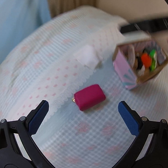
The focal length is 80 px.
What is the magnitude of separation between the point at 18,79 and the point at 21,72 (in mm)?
40

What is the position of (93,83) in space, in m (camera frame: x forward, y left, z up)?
(0.325, -0.037, 0.003)

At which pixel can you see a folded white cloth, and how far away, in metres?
(87, 58), 0.367 metres

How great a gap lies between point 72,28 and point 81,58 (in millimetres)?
265

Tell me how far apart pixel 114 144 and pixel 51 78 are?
373 mm

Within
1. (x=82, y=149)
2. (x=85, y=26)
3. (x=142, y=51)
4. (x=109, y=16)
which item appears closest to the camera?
(x=82, y=149)

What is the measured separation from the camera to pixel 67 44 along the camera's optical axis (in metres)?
0.400

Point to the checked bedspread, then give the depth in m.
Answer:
[83,136], 0.256 m

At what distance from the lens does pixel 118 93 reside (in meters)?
0.309

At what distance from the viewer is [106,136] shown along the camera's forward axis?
0.826 ft

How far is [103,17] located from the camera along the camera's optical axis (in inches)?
20.32

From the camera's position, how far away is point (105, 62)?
358 millimetres

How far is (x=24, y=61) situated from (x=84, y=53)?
336 millimetres

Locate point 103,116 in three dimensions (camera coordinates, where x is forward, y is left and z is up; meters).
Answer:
(0.280, -0.070, -0.119)

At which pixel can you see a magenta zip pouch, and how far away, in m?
(90,96), 0.273 m

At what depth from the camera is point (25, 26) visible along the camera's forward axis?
42.5 cm

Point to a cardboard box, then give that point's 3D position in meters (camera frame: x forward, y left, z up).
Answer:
[128,70], at (0.267, -0.160, 0.047)

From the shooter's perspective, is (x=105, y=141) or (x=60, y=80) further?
(x=60, y=80)

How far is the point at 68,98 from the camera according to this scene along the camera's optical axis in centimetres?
30.7

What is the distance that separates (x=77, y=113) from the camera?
28.7 centimetres

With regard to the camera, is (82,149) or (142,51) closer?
(82,149)
